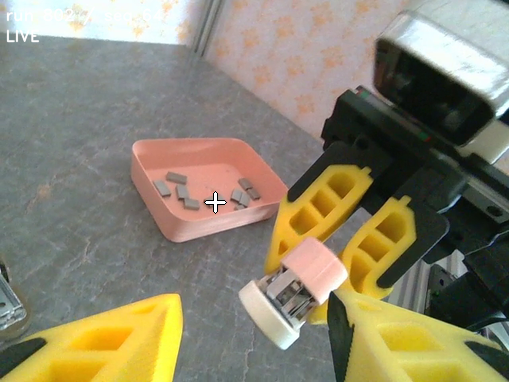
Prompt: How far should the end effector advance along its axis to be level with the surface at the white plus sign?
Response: around 283 millimetres

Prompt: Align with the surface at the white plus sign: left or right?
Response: left

